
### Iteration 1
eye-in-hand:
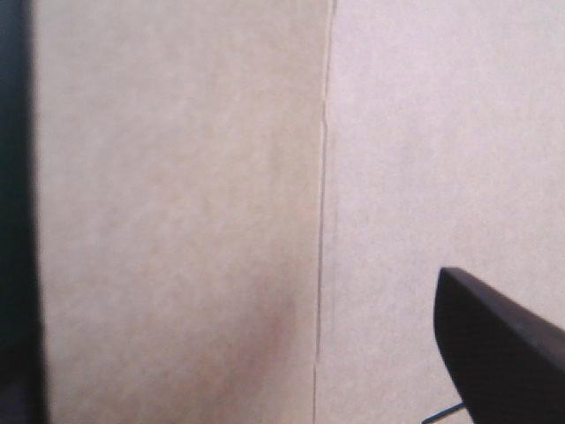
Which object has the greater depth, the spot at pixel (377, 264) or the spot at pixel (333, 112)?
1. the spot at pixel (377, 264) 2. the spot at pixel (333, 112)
1

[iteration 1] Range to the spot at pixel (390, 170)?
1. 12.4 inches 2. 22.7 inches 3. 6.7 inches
3


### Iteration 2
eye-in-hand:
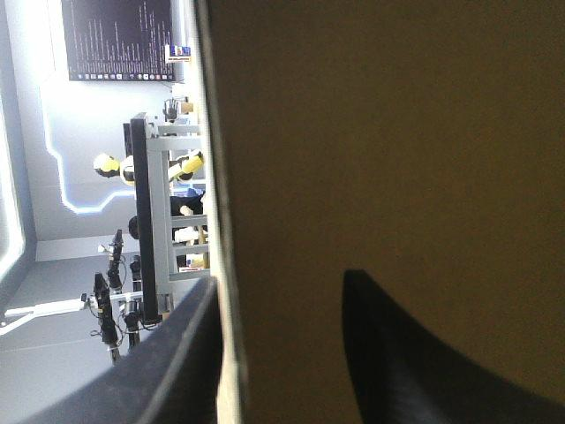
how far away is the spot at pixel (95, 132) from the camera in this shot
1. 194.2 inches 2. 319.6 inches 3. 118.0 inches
1

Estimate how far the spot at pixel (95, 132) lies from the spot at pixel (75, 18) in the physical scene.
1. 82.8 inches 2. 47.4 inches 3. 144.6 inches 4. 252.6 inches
2

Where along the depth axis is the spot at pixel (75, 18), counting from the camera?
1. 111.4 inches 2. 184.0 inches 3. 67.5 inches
2

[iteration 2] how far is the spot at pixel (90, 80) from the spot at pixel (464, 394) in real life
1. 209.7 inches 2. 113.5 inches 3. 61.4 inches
1

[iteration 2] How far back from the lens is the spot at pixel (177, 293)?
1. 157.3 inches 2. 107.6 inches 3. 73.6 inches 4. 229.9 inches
3

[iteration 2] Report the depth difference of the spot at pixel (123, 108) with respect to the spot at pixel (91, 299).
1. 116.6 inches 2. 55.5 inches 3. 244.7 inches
1

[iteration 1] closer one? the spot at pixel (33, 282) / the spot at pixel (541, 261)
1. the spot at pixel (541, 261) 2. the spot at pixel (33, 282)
2

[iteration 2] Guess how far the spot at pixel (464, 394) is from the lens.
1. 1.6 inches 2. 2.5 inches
2

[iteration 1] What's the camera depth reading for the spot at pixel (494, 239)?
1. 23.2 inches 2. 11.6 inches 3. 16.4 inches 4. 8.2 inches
4

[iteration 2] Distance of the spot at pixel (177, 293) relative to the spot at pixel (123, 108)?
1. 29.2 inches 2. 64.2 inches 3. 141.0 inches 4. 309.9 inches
3

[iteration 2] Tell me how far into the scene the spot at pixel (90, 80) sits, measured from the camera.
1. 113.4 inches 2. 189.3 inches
2

